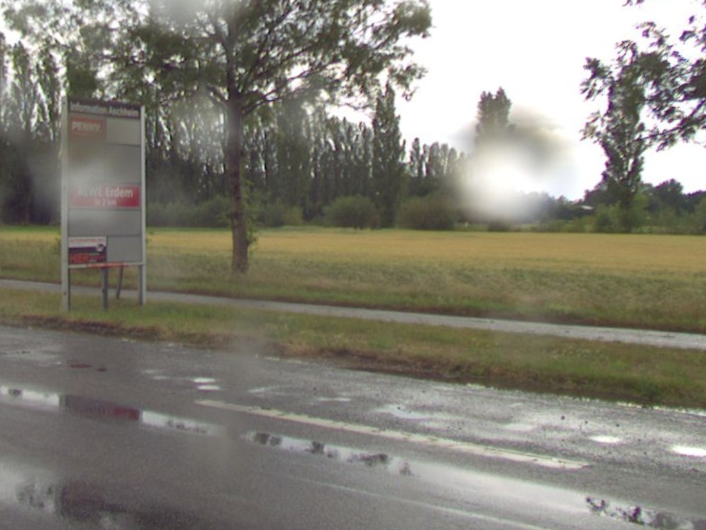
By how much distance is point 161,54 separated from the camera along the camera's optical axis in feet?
59.5

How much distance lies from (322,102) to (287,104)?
3.09m

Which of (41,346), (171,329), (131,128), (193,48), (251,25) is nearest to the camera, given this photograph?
(41,346)

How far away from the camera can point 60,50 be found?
1892cm

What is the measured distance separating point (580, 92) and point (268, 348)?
8.22m

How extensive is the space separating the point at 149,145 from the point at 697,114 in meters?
8.80

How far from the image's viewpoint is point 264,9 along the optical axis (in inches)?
730

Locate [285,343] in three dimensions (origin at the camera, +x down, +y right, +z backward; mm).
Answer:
(929, -845, -11759)

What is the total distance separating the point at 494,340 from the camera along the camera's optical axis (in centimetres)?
1294

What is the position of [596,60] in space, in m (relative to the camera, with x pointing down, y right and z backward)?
(-3.47, 4.11, -17.41)

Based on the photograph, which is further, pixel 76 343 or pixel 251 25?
pixel 251 25

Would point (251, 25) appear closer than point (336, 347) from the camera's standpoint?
No

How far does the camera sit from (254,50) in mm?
18961

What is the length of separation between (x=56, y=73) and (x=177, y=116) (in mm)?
5013

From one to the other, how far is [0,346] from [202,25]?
9743 millimetres

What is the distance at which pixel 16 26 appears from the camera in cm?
2008

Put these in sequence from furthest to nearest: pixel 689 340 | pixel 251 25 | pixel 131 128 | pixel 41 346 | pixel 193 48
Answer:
1. pixel 251 25
2. pixel 193 48
3. pixel 131 128
4. pixel 689 340
5. pixel 41 346

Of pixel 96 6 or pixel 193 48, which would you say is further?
pixel 96 6

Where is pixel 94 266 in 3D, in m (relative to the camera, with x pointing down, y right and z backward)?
(0.05, -4.06, -14.62)

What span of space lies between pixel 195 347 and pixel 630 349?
204 inches

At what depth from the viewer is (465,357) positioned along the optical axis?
11326 mm

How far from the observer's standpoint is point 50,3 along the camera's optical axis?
19.2 meters

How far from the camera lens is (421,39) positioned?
19498 millimetres
